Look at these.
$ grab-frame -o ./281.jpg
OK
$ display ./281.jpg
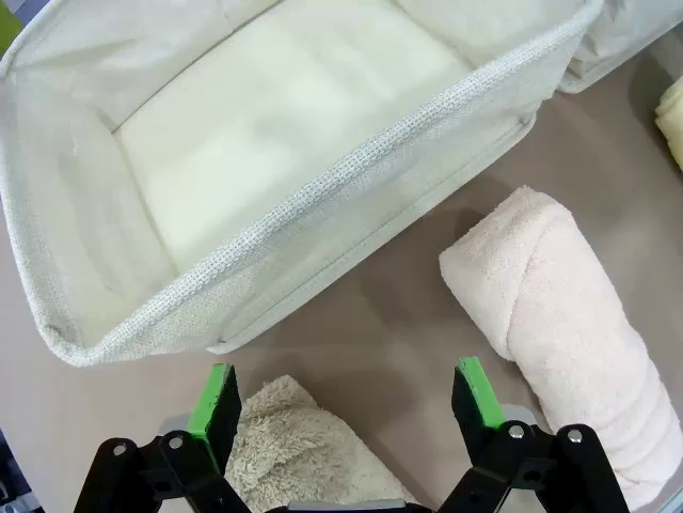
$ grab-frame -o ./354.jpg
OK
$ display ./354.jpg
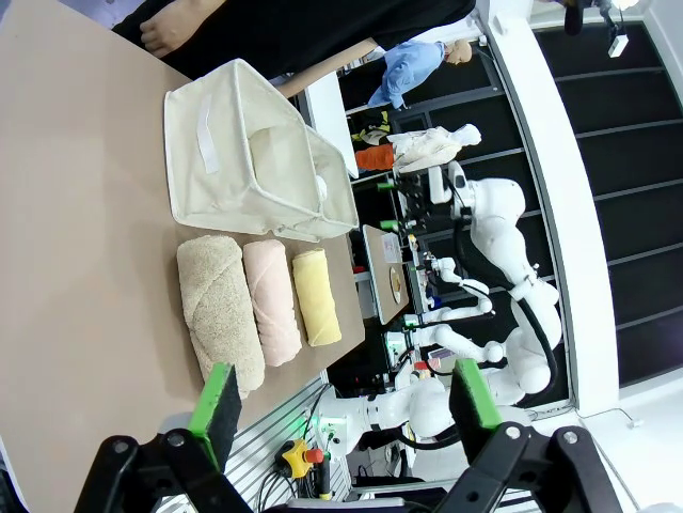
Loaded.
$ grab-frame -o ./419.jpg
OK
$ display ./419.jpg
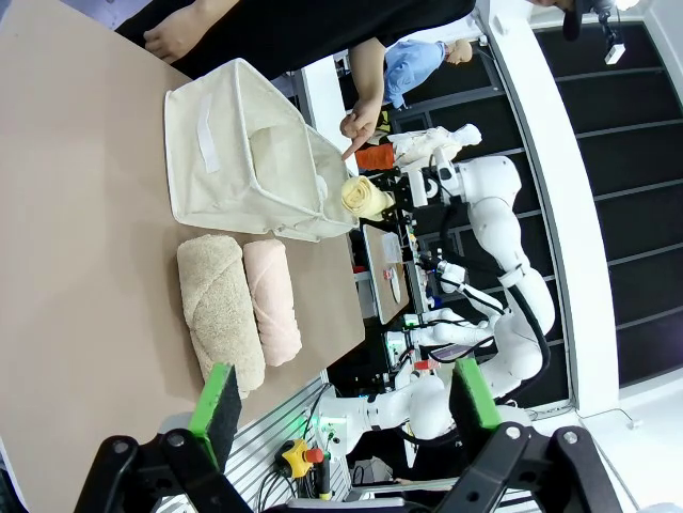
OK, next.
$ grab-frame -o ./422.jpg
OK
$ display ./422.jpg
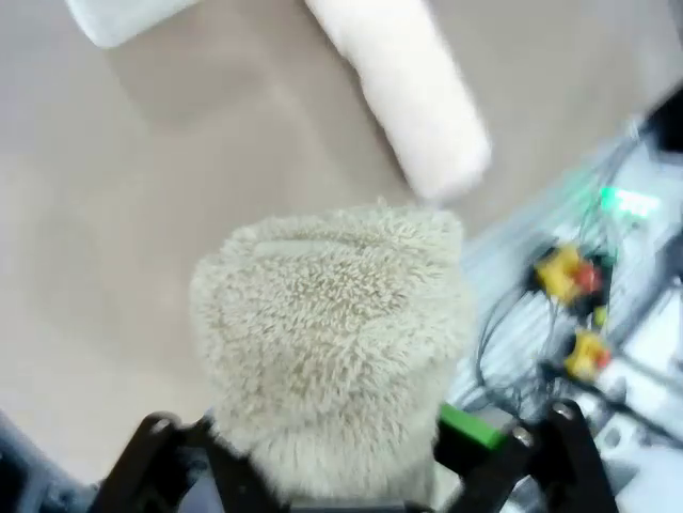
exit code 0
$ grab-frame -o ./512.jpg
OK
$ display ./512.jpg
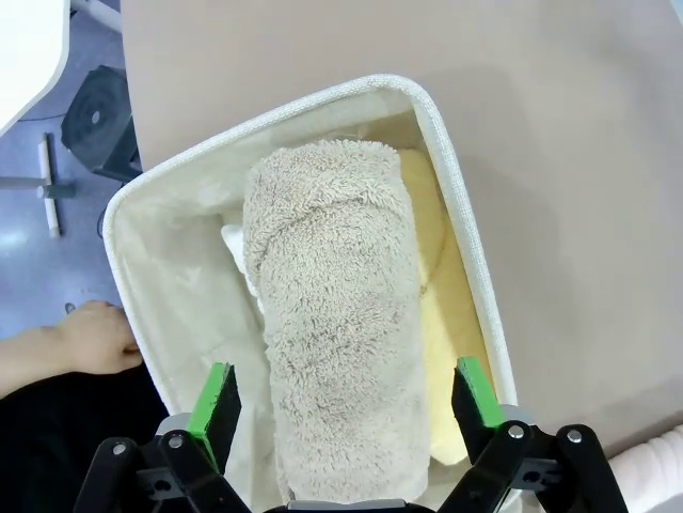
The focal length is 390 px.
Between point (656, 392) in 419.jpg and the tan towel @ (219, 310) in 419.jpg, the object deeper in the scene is point (656, 392) in 419.jpg.
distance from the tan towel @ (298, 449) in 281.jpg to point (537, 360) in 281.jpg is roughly 0.149 m
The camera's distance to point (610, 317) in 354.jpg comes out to 3.408 m.
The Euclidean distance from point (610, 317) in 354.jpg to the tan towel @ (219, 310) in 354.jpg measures 4.256 m.
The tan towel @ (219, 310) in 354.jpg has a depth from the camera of 0.465 m.
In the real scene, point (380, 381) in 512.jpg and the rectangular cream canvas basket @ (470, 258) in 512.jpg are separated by 0.075 m, point to point.
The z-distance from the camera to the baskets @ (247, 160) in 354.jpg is 0.474 m.
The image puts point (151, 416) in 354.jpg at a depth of 0.388 m.
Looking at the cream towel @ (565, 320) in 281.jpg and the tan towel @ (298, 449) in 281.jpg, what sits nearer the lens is the cream towel.
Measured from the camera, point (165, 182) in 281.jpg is 0.261 m away.
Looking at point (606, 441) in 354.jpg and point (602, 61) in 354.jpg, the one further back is point (602, 61) in 354.jpg.
